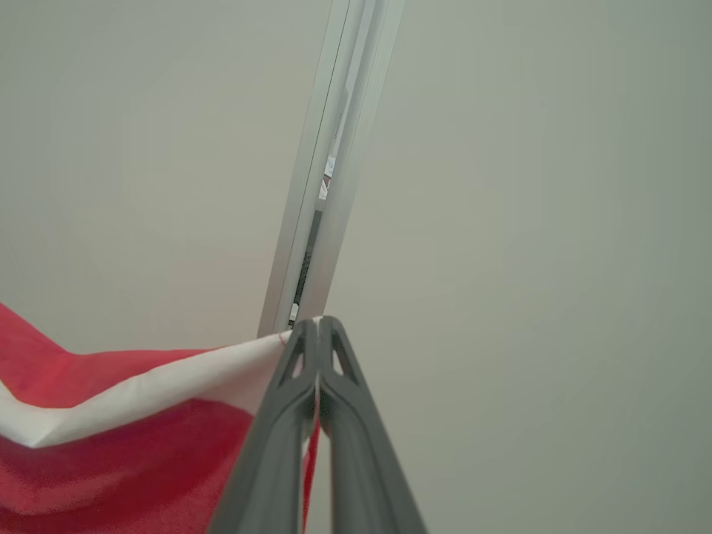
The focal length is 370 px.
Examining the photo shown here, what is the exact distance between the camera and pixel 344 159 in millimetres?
431

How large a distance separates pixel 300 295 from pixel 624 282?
38.3cm

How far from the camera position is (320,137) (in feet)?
1.40

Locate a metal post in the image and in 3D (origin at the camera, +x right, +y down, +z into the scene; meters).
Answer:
[313, 183], at (-0.052, -0.100, 0.436)

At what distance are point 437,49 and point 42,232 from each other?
529 millimetres

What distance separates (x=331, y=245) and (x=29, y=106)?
41.4cm

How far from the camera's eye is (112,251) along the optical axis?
43.2cm

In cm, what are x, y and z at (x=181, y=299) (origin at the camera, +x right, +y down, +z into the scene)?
(-22.4, 4.2, 44.7)

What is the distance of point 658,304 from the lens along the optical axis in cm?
46.7

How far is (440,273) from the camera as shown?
17.85 inches

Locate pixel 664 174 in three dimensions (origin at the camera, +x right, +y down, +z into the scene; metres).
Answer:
(0.344, -0.104, 0.442)

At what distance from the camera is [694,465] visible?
1.651 feet

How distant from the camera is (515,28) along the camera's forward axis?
1.343 feet

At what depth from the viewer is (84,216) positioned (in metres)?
0.42

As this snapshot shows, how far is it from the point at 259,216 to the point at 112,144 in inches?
7.93

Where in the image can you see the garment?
(24,459)
